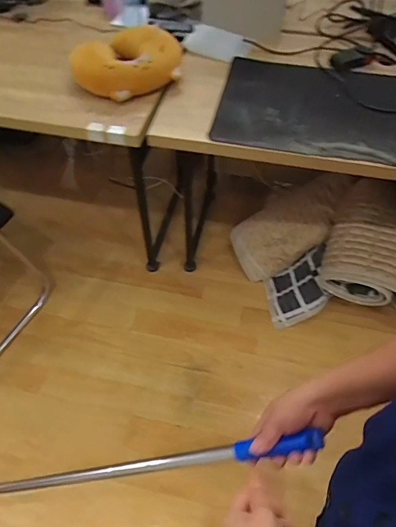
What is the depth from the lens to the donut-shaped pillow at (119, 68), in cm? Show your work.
Edge pixels: (74, 81), (181, 46)
Physical size parallel to the image plane ≈ 30.7 cm
Size in pixels = √((181 − 74)² + (81 − 46)²) = 113 px
Focal length ≈ 380 px
Distance from the camera = focal length × physical size / size in pixels = 380 × 30.7 / 113 = 103.2 cm
